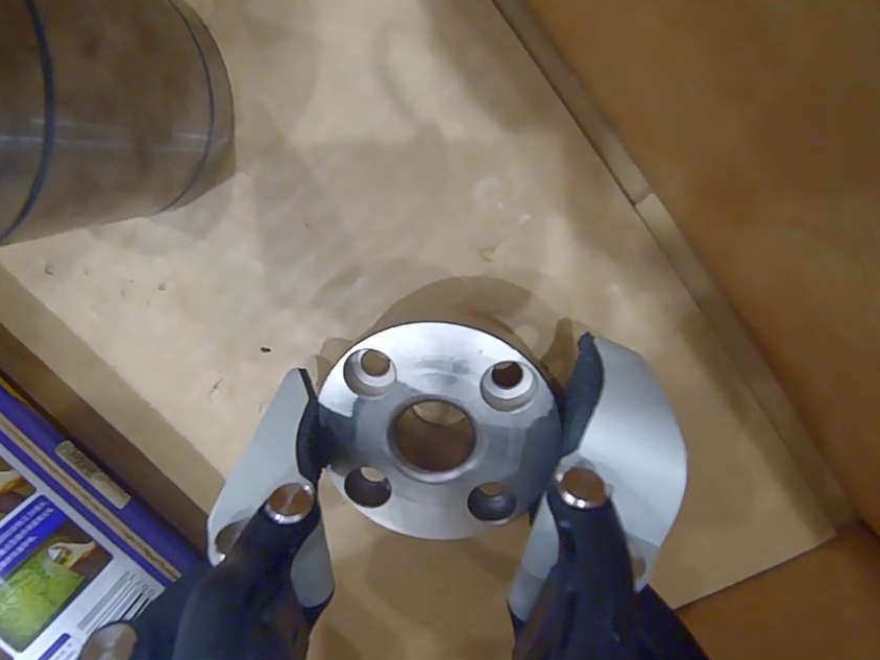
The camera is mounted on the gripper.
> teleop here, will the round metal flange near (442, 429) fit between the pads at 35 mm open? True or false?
false
